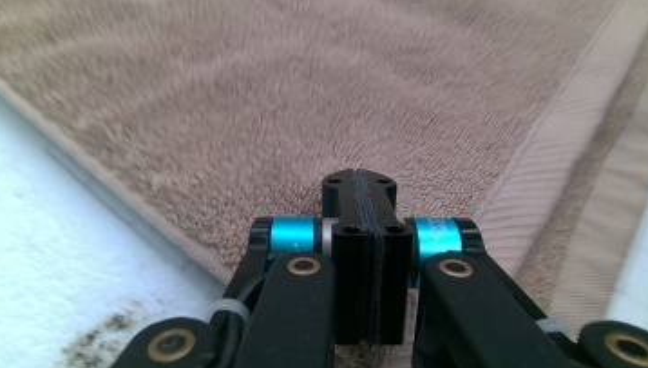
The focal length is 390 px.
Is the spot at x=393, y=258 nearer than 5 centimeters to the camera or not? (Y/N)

N.

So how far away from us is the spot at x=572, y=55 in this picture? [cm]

19.4 centimeters.

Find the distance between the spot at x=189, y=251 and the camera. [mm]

103 millimeters.

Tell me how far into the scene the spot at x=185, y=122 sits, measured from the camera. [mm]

134 millimeters.

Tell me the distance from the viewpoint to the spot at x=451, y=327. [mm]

62 millimeters.

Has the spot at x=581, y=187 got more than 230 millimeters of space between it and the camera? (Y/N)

N.

